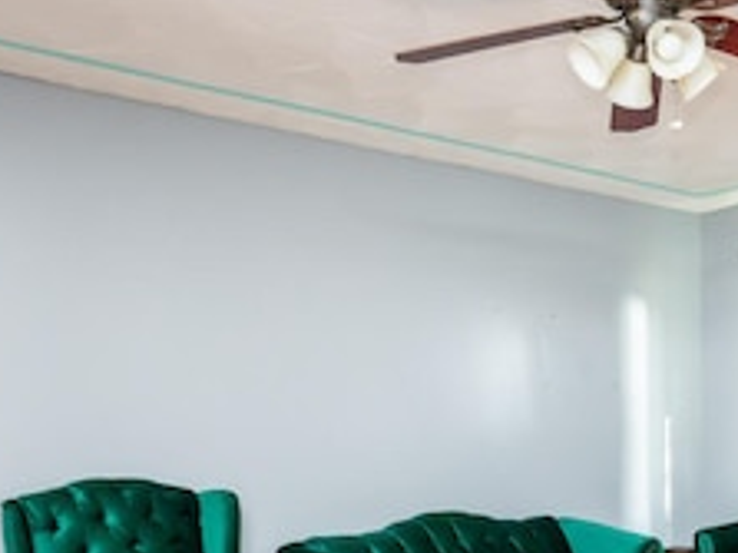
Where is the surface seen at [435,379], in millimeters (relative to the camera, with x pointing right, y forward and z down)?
(318, 4801, 479)

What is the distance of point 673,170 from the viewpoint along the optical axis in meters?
4.99

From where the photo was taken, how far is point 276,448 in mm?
4381

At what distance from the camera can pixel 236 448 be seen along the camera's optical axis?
14.1 ft

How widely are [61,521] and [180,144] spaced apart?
5.02 feet

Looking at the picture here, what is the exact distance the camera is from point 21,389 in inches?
156

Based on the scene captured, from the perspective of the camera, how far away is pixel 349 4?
128 inches

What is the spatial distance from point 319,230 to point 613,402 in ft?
5.97

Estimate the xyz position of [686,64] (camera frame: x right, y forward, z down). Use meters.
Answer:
(0.76, 2.44, -0.51)

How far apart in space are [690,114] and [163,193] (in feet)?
6.82

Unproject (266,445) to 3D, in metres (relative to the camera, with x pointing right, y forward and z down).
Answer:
(-0.39, 4.36, 0.70)

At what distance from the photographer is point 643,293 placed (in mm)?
5469

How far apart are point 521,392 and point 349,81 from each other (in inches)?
72.2

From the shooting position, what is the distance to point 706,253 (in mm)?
5697

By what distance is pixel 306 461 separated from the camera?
444cm

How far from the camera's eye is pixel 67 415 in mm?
4024

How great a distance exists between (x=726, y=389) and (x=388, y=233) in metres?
2.11
